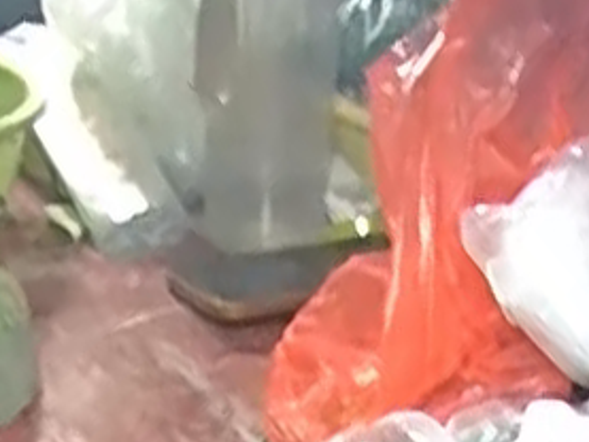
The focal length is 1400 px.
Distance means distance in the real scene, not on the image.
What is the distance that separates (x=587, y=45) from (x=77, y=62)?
0.412 metres

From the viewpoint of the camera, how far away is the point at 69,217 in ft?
2.654

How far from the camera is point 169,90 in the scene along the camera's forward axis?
2.641 feet

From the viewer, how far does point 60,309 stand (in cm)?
70.9

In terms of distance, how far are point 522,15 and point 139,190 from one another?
0.350m

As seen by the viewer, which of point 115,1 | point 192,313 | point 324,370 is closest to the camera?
point 324,370

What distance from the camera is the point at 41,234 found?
806 mm

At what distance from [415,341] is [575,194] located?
0.274ft

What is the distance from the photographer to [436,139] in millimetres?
522

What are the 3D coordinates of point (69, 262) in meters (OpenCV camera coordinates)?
(-0.119, 0.023, 0.762)

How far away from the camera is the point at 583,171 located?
47.2 cm

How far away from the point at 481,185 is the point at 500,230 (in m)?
0.049

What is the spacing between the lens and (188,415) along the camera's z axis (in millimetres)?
579

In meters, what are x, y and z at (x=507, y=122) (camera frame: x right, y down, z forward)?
(0.077, -0.036, 0.510)

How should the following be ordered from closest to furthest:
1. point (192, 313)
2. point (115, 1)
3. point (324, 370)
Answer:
point (324, 370)
point (192, 313)
point (115, 1)

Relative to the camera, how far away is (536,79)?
0.511 meters

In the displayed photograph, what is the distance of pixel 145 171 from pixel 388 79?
12.07 inches

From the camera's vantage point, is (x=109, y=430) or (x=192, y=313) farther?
(x=192, y=313)

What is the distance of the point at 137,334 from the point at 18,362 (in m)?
0.104

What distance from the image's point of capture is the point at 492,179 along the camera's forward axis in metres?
0.511

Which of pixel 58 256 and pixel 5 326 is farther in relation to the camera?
pixel 58 256

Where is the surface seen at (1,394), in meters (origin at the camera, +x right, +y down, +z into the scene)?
(-0.115, 0.069, 0.565)

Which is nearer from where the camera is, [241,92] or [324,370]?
[324,370]
